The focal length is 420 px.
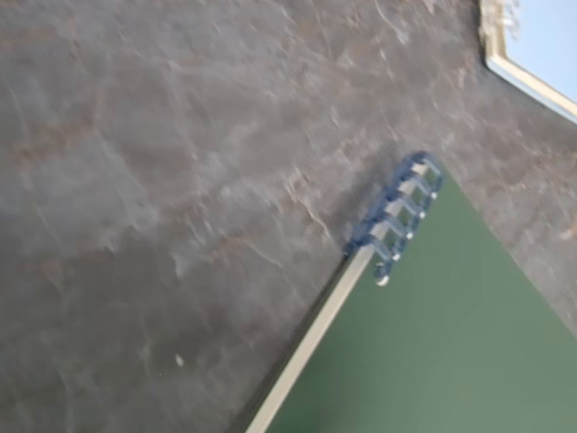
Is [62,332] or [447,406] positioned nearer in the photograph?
[62,332]

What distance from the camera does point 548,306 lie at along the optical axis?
0.590ft

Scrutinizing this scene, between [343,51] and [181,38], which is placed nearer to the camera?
[181,38]

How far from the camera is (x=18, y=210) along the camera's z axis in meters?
0.101

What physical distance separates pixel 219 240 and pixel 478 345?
0.346 feet

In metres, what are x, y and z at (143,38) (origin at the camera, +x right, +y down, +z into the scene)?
(-0.041, -0.046, 0.126)

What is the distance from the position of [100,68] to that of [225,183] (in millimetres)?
43

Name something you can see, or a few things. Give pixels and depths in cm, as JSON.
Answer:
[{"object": "green cover", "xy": [448, 403], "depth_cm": 14.3}]

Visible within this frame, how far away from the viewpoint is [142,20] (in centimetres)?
12.7

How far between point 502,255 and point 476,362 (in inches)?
1.76

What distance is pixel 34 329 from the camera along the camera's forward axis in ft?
0.317

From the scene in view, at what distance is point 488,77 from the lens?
0.197m

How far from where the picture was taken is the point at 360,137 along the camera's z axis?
0.154m

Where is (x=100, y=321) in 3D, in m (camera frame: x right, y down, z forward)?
(-0.046, 0.025, 0.103)

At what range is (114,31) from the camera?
0.403 ft

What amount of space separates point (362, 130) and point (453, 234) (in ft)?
0.172

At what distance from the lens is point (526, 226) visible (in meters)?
0.185
